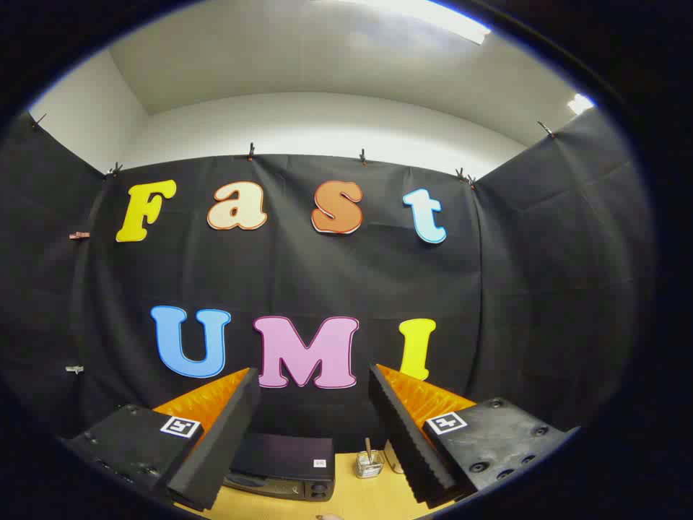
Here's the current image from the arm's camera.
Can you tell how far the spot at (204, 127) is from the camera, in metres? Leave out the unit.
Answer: 1.55
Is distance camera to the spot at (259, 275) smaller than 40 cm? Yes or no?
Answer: no
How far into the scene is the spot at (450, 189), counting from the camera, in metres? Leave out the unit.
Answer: 1.12
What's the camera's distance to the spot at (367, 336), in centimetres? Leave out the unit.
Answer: 80
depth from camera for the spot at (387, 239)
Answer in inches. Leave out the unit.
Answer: 37
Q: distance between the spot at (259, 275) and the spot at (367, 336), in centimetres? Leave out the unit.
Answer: 46
